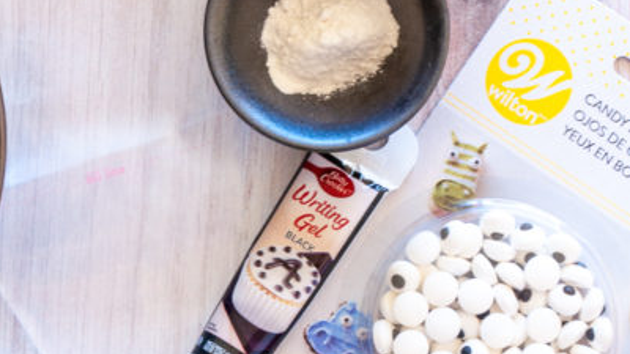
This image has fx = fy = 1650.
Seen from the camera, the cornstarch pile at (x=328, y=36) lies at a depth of 47.1cm.
